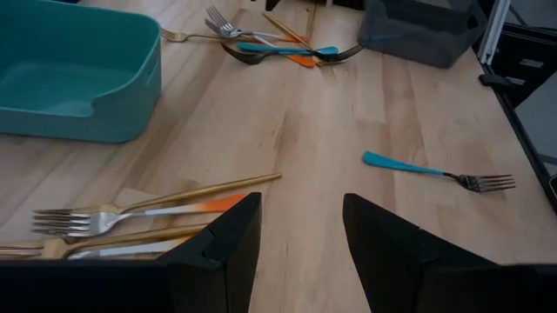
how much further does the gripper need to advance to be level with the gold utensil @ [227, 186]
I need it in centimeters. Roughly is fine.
16
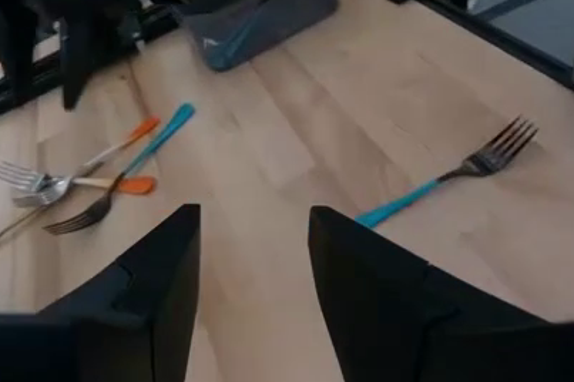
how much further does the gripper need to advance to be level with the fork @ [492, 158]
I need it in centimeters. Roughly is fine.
22
